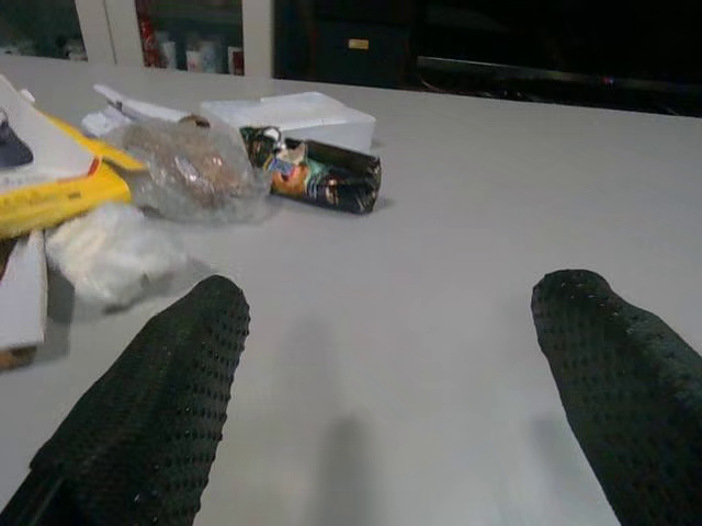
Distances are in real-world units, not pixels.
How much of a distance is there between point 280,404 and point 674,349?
0.493 ft

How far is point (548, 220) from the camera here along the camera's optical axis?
0.352 meters

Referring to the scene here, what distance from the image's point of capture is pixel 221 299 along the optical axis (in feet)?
0.283

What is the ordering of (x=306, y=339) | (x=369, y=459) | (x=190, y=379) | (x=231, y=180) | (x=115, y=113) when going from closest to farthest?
(x=190, y=379) → (x=369, y=459) → (x=306, y=339) → (x=231, y=180) → (x=115, y=113)

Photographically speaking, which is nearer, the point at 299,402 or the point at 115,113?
the point at 299,402

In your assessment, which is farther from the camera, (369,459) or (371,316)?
(371,316)

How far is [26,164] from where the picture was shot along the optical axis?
293 millimetres

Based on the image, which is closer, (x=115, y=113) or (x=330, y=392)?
(x=330, y=392)

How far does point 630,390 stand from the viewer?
6.7 centimetres

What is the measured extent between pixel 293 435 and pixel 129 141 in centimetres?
24.5

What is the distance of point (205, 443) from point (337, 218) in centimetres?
25.8

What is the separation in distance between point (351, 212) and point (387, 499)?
0.699 ft

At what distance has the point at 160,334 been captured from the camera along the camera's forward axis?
0.237 ft

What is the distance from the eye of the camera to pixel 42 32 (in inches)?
40.22

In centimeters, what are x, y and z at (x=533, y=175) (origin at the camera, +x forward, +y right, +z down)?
(43.4, 18.0, -8.8)

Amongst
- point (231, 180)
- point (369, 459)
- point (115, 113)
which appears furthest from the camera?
point (115, 113)

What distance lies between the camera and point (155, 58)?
1065 millimetres

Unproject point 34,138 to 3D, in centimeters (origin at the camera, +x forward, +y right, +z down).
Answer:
(29.4, -21.2, -8.5)

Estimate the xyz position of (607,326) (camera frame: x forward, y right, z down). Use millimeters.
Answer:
(75, 44, 10)

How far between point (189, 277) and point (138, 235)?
38 millimetres

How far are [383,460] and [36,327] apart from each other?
0.158m

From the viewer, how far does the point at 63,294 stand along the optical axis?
232mm

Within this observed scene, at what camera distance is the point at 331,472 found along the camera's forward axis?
16.3cm
